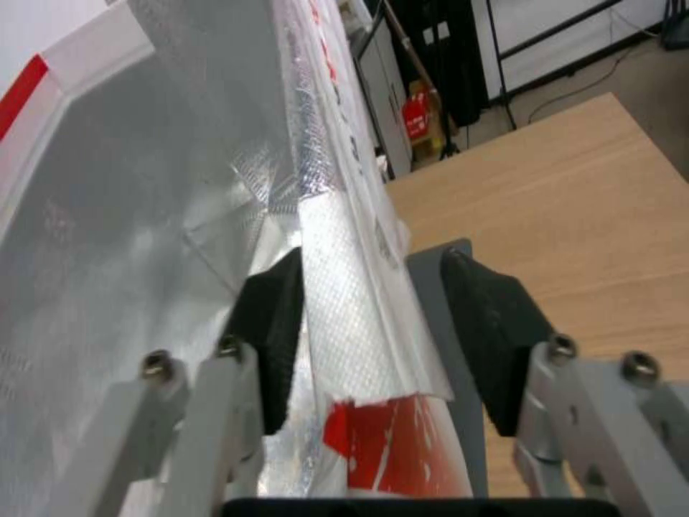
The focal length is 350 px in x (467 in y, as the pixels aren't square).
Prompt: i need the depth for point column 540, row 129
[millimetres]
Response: About 606 mm.

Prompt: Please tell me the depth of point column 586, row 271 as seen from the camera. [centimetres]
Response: About 37.4 cm.

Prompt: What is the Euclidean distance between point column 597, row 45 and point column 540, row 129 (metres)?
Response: About 2.339 m.

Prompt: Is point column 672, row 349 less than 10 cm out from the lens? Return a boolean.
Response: False

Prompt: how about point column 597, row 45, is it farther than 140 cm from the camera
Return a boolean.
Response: True

